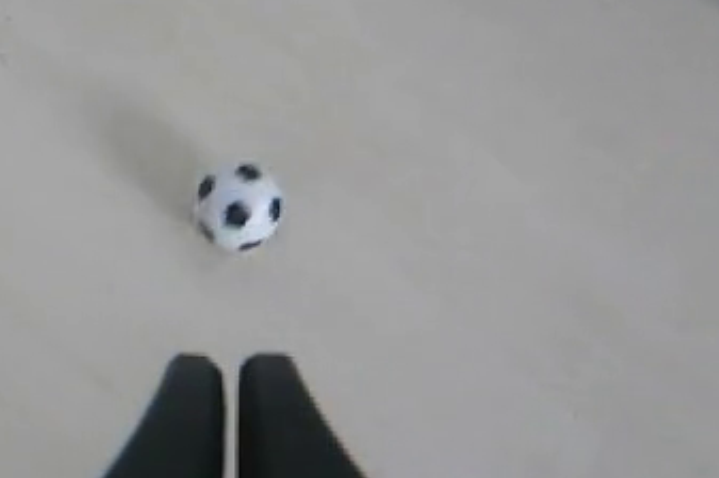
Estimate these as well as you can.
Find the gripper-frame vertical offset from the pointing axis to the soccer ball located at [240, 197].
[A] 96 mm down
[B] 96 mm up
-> A
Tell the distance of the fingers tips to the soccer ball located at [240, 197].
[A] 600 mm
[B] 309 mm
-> B
